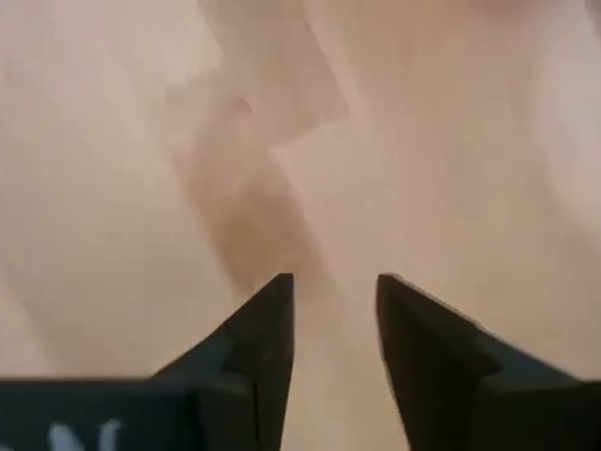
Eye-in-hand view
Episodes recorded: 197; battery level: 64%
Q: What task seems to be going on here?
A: No clear task can be made out, as the gripper is just open over a bare surface.
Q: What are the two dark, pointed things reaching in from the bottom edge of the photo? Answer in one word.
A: Fingers
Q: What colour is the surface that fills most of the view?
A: It is a pale tan or beige colour.
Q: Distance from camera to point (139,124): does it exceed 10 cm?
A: Yes.
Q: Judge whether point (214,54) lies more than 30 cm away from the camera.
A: No.
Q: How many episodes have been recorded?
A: 197 episodes
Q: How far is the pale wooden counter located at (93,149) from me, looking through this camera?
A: 18.8 cm.
